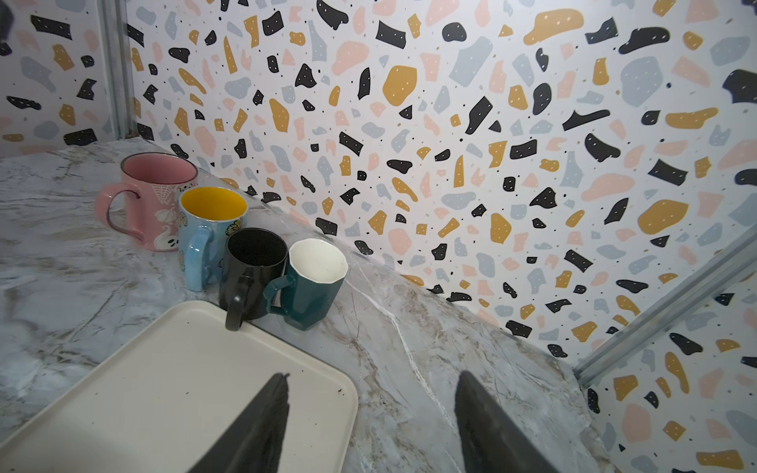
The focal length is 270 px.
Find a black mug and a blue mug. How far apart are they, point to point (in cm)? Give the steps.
Black mug: at (248, 245), depth ~ 39.5 cm
Blue mug: at (211, 207), depth ~ 40.8 cm
Difference in the image plane ~ 8.2 cm
Depth difference = 40.8 - 39.5 = 1.3 cm
Total distance = sqrt(difference in the image plane**2 + depth difference**2) = sqrt(8.2**2 + 1.3**2) = 8.3 cm
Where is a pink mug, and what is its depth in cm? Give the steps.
Location: (156, 174)
Edge pixels: (133, 237), (158, 152)
Apparent size = sqrt((158 - 133)**2 + (237 - 152)**2) = 89 px
Actual size ~ 12.4 cm
Distance = focal length * actual size / apparent size = 270 * 12.4 / 89 = 37.6 cm
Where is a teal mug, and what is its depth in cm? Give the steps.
Location: (308, 284)
Edge pixels: (285, 269), (334, 298)
Apparent size = sqrt((334 - 285)**2 + (298 - 269)**2) = 57 px
Actual size ~ 7.6 cm
Distance = focal length * actual size / apparent size = 270 * 7.6 / 57 = 36.0 cm
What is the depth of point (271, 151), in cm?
59.5
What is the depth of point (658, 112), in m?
0.407
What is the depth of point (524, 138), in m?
0.465
